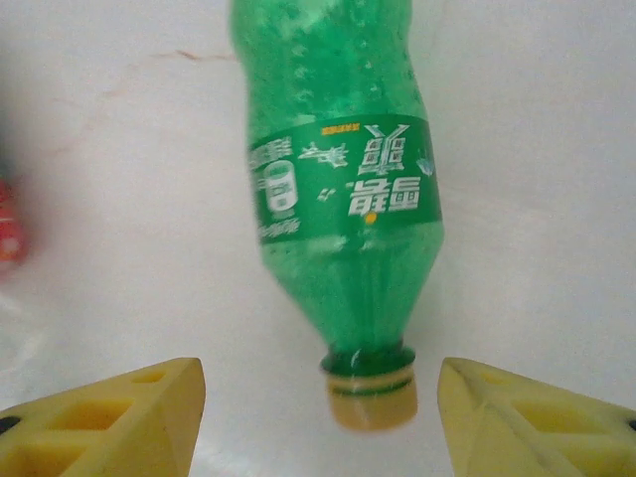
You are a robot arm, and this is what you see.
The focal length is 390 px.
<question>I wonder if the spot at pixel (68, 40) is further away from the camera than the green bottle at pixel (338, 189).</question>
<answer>yep</answer>
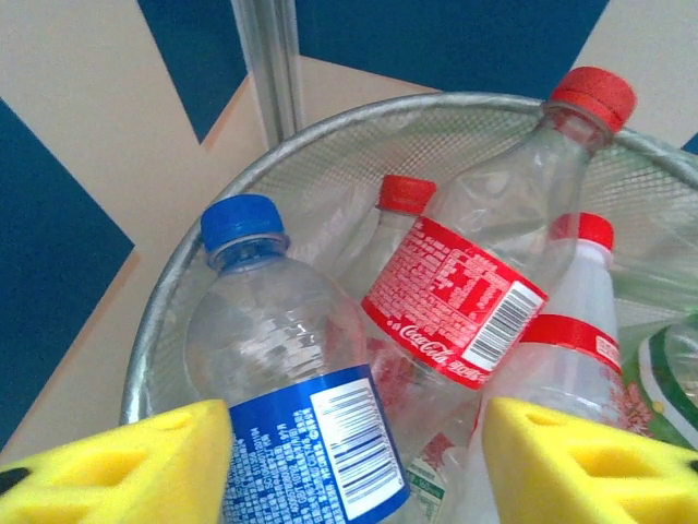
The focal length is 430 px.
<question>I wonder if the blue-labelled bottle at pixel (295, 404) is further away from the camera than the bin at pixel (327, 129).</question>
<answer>nope</answer>
